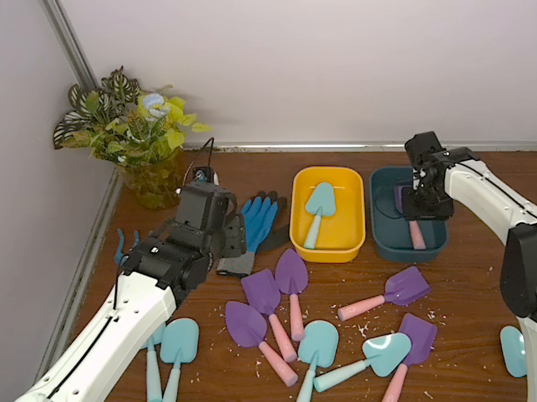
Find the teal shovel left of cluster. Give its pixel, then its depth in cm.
(322, 201), 110.5 cm
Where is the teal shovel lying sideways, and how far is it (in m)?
(383, 352), 0.876 m
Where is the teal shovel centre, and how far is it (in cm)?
(316, 349), 88.1 cm
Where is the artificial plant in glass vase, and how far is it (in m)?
(144, 131), 0.997 m
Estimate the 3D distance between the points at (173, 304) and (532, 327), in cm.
46.5
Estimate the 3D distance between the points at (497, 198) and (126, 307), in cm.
50.8
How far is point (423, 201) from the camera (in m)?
0.87
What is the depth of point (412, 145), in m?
0.86
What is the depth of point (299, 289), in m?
0.96
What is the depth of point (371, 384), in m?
0.84
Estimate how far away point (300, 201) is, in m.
1.11
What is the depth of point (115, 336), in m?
0.47
